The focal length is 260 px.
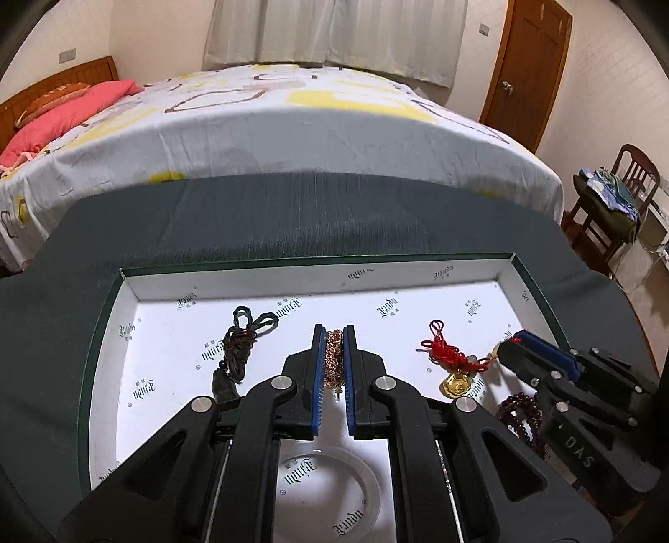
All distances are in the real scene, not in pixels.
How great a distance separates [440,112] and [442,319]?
54.6cm

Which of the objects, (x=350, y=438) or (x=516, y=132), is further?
(x=516, y=132)

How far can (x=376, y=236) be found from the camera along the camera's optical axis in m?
0.264

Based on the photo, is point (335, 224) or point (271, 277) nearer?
point (271, 277)

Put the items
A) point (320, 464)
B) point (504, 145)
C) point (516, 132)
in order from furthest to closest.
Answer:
point (516, 132), point (504, 145), point (320, 464)

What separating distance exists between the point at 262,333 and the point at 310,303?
0.131 feet

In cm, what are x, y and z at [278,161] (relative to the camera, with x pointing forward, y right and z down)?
(35.0, -8.2, -15.9)

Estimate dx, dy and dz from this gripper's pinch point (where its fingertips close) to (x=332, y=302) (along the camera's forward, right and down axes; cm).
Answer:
(5.3, -0.2, -1.1)

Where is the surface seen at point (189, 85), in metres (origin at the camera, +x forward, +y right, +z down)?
(0.673, -0.549, -0.699)

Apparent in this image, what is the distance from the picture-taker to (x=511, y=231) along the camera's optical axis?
31.1 centimetres

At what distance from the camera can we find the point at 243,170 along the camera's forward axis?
1.142 feet

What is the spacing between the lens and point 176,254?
0.723 ft

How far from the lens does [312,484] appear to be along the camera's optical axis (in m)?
0.101

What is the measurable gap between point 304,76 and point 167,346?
95.5cm

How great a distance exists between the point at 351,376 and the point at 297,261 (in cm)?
9.9

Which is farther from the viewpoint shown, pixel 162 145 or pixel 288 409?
pixel 162 145

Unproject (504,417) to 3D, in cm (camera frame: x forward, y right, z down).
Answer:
(12.2, 11.1, 9.7)

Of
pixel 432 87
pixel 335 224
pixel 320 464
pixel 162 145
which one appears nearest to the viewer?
pixel 320 464

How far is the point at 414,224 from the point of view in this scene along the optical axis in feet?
0.944

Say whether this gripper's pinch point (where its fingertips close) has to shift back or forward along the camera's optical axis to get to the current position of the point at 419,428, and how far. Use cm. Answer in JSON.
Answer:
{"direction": "back", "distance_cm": 7.7}

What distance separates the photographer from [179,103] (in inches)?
16.49

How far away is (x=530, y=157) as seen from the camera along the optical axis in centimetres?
41.7

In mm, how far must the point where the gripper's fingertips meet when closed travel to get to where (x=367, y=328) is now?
48

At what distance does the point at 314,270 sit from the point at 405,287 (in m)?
0.076

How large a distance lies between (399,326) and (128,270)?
0.199m

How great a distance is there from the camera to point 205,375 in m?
0.135

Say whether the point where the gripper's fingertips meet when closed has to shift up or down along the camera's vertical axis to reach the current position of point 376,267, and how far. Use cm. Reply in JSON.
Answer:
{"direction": "up", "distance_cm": 3.7}
